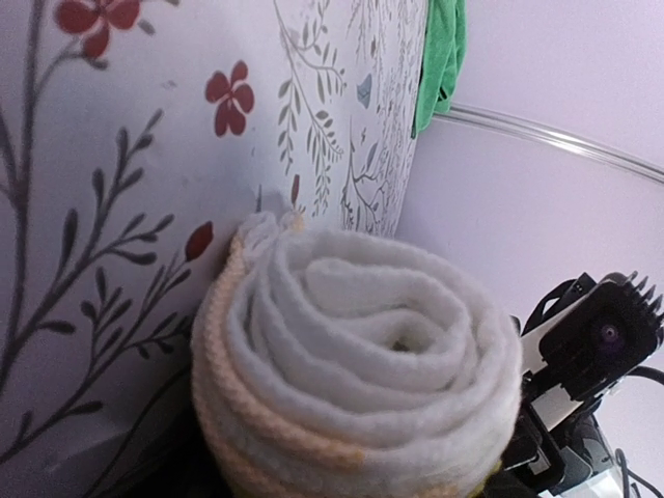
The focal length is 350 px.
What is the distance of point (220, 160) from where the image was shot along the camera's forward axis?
0.222 feet

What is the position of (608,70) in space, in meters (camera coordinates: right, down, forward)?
(0.470, -0.293, 0.417)

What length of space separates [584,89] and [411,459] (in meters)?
0.70

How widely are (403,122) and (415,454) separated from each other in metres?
0.36

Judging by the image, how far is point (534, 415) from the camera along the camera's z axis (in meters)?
0.14

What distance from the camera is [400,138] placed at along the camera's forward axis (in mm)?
371

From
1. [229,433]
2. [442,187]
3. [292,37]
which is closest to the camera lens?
[229,433]

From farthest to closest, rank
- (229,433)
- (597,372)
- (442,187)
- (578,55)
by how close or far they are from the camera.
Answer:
(442,187) → (578,55) → (597,372) → (229,433)

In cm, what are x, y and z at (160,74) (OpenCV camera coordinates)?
(-2.5, -2.6, 4.5)

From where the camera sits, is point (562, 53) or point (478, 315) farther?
point (562, 53)

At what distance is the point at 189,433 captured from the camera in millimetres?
76

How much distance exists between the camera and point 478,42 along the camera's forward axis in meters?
0.50

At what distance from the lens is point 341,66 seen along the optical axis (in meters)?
0.12

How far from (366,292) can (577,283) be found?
8.14 inches

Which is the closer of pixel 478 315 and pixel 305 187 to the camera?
pixel 478 315

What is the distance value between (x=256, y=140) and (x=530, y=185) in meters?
0.71

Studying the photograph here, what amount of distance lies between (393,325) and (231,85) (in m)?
0.06

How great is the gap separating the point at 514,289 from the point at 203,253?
641 mm

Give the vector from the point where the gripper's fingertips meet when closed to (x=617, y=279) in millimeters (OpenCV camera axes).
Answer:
(108, -38, 9)

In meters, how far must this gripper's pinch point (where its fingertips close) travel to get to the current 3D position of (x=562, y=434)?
0.21

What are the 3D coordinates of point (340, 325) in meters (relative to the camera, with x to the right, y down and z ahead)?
(0.002, 0.015, 0.064)

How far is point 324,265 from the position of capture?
0.238 ft

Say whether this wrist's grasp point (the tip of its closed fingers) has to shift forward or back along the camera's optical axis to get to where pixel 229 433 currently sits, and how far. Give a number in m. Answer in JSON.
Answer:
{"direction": "back", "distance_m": 0.038}

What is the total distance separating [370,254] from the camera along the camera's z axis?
0.255 ft

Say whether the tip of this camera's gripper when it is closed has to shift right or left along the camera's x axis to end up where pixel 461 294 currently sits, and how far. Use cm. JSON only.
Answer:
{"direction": "right", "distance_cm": 2.8}

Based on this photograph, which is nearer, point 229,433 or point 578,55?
point 229,433

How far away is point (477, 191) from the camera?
0.65m
